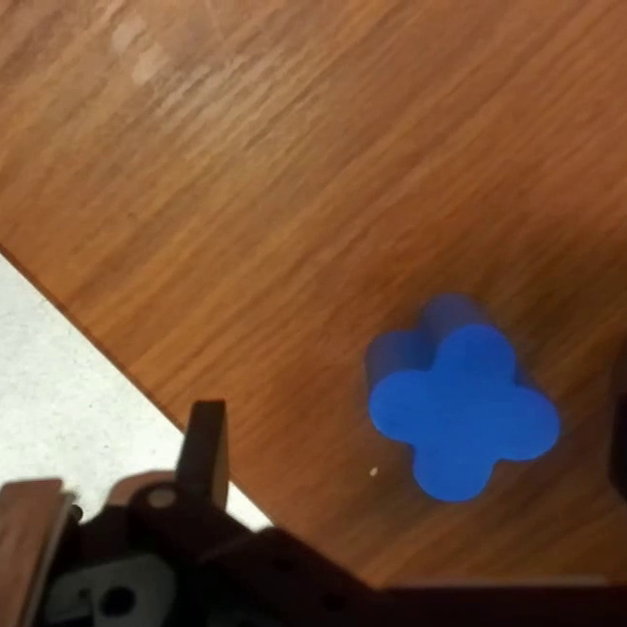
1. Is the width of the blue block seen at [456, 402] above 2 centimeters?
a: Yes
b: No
a
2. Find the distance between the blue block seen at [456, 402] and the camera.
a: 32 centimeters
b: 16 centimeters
b
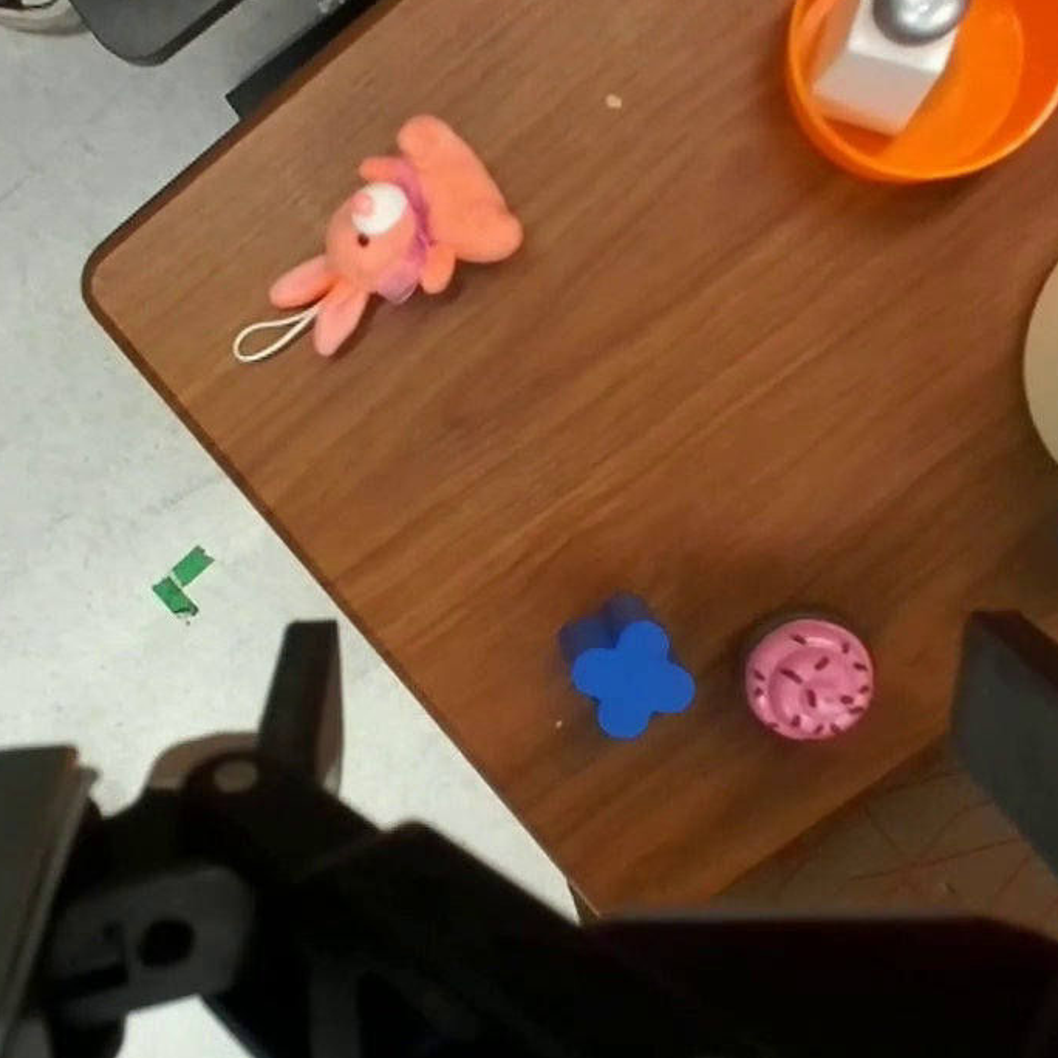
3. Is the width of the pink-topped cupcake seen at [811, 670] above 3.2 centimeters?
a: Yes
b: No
a
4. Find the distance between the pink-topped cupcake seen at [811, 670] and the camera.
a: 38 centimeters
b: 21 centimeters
a
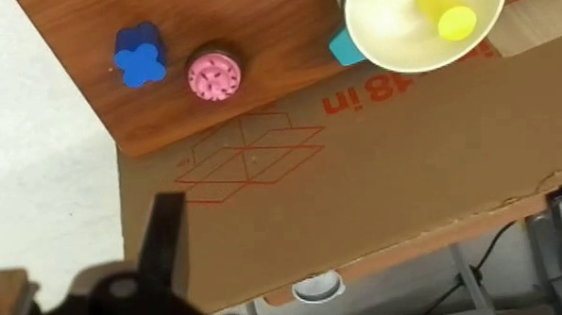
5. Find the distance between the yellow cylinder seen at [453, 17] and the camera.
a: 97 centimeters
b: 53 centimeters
b
